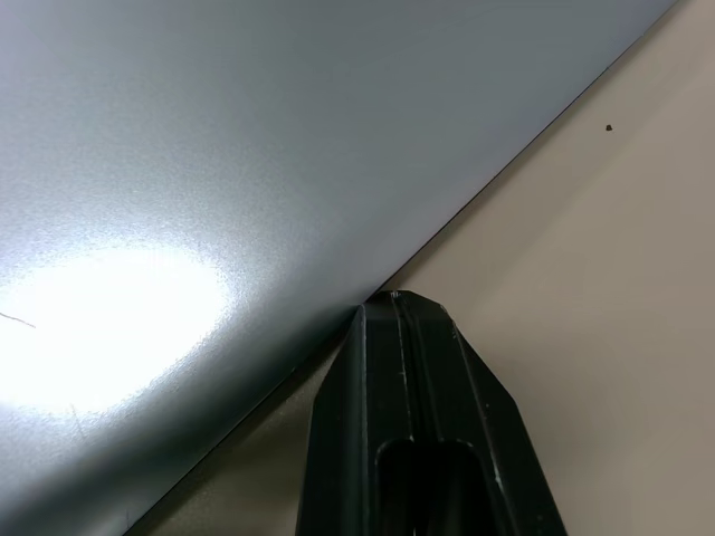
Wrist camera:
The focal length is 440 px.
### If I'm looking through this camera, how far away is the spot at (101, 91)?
0.079 metres.

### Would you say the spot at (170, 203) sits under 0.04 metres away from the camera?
Nope.

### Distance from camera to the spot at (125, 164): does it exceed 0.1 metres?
Nope.

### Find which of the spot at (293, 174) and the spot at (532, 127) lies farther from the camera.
The more distant is the spot at (532, 127).

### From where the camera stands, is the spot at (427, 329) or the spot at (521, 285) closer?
The spot at (427, 329).

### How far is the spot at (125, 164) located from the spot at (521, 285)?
approx 0.090 metres

